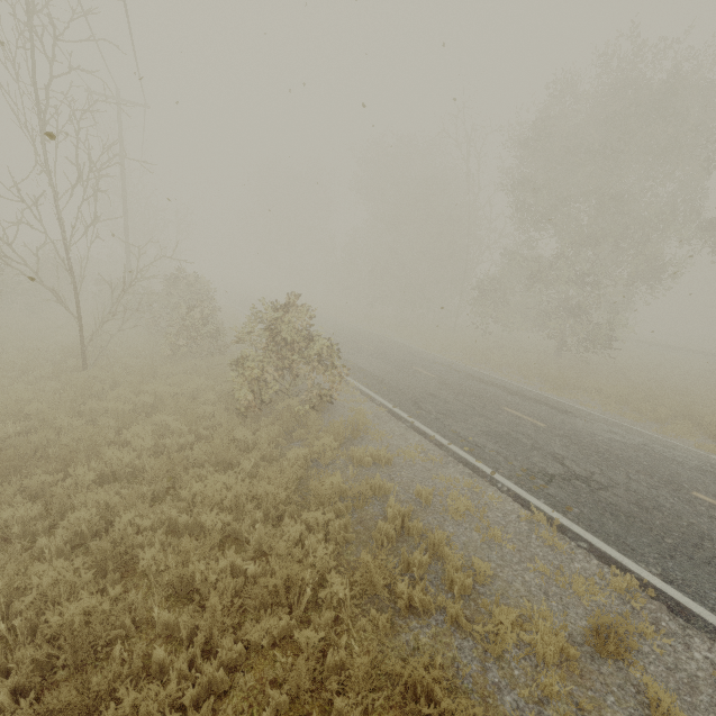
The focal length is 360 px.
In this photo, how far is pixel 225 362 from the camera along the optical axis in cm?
1393

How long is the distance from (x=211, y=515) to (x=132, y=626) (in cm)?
158

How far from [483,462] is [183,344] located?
38.8 ft

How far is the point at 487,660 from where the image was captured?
4089 millimetres

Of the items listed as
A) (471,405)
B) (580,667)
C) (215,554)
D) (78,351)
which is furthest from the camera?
(78,351)

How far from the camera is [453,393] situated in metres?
12.9

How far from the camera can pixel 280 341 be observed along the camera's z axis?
10194 millimetres

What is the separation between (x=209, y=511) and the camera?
5449 mm

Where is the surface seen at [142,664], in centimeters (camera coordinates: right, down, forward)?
(-211, 300, 350)

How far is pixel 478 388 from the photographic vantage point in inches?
548

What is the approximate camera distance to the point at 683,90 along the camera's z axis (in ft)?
50.8

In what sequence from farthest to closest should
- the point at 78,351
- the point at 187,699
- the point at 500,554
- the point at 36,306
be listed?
the point at 36,306, the point at 78,351, the point at 500,554, the point at 187,699

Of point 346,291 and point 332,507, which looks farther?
point 346,291

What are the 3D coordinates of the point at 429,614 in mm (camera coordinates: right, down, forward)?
(921, 3278, 4592)

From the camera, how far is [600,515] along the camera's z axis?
22.0 feet

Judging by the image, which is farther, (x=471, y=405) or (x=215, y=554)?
(x=471, y=405)

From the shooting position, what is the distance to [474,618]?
457 cm

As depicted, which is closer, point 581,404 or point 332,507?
point 332,507

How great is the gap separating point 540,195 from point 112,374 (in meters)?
19.2

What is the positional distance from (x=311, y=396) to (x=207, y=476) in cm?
443

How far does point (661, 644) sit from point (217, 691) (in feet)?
17.4

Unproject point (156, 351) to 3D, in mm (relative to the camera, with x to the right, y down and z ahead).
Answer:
(-8286, -271, 14810)
